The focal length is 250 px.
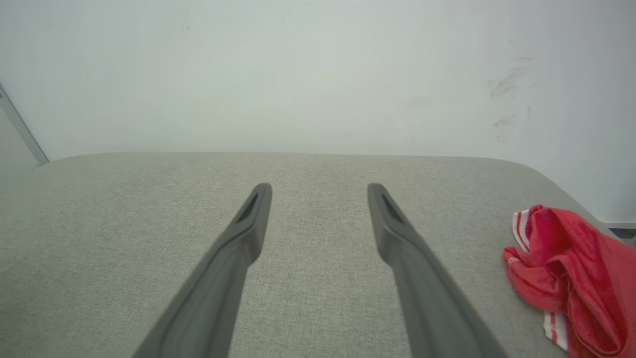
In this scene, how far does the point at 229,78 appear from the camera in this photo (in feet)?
1.998

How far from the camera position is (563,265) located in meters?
0.186

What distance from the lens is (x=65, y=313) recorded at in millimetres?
222

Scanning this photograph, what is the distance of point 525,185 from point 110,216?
24.81 inches

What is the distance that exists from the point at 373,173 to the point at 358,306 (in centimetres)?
23.7

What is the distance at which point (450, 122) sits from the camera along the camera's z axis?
59.2cm

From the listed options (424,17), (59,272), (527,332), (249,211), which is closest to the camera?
(249,211)

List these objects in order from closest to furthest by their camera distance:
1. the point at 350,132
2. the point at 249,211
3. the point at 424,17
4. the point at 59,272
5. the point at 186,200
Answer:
the point at 249,211, the point at 59,272, the point at 186,200, the point at 424,17, the point at 350,132

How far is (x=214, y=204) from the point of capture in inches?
13.78

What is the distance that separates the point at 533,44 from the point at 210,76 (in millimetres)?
740

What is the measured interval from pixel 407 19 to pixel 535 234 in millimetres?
483

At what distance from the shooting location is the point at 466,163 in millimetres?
439

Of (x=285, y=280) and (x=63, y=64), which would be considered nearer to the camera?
(x=285, y=280)

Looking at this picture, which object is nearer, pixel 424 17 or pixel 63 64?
pixel 424 17

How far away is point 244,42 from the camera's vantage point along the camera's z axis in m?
0.564

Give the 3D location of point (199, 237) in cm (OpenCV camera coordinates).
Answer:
(-14.3, 7.5, 29.5)

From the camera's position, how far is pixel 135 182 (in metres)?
0.421

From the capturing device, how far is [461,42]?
51.2cm

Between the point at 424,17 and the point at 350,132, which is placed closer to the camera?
the point at 424,17

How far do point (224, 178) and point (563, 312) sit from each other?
17.43 inches

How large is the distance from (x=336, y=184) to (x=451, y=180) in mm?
187

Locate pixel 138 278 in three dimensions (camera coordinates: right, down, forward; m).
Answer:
(-0.189, 0.108, 0.250)

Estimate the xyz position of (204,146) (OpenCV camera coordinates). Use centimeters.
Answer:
(-32.8, -8.7, 70.7)
